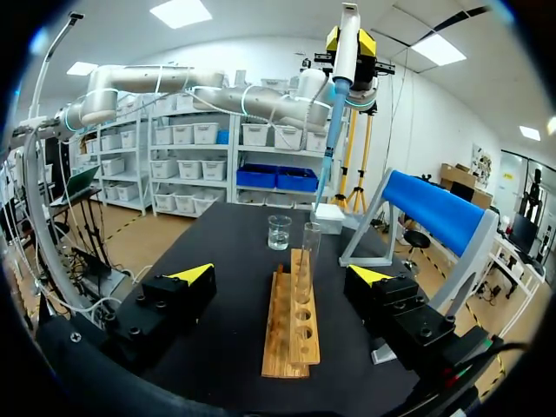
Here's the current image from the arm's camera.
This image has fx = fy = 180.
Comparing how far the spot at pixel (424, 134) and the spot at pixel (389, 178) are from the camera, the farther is the spot at pixel (424, 134).
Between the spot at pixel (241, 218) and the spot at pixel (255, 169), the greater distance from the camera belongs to the spot at pixel (255, 169).
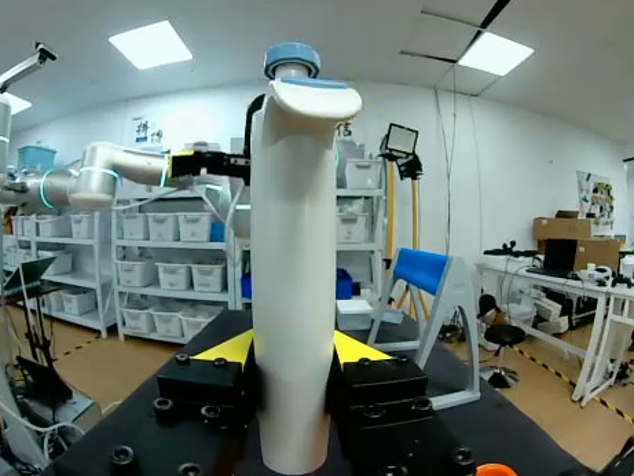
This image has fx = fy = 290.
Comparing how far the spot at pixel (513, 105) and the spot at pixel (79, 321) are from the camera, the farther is the spot at pixel (513, 105).
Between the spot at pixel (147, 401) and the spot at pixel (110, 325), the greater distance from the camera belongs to the spot at pixel (110, 325).
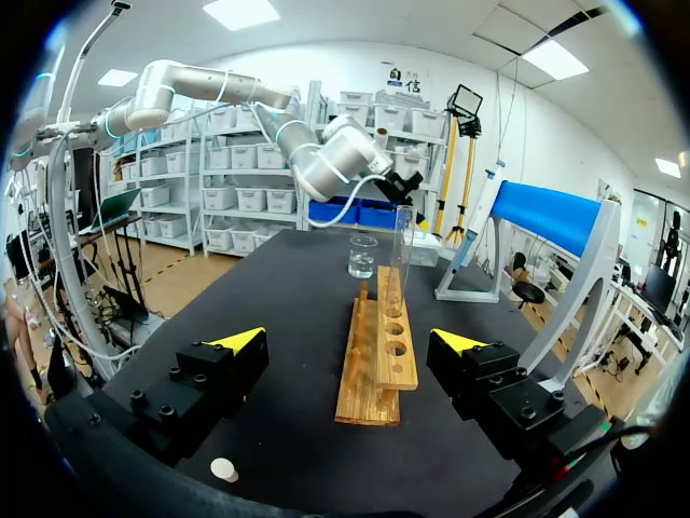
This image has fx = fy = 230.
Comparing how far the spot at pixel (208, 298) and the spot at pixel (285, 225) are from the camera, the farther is the spot at pixel (285, 225).
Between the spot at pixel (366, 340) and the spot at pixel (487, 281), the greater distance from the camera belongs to the spot at pixel (487, 281).
